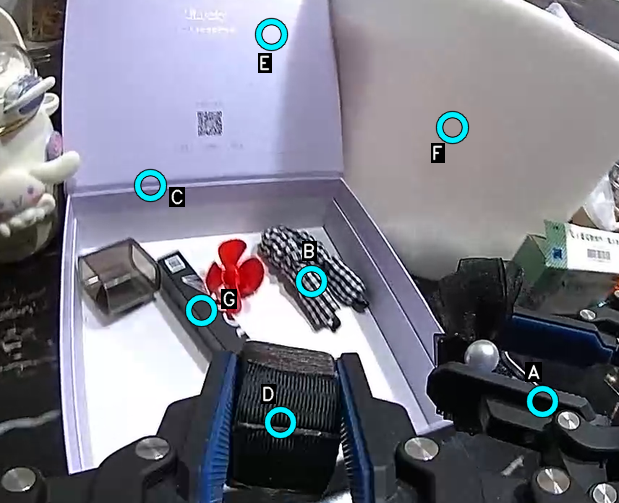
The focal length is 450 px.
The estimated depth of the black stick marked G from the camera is 0.278 m.
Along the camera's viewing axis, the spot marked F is 0.316 m out.
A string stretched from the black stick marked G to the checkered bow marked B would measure 0.085 m.
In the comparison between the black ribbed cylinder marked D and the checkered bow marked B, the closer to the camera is the black ribbed cylinder.
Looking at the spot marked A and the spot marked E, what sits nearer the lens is the spot marked A.
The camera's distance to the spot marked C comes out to 0.310 m.
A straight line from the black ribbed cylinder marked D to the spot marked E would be 0.318 m long.
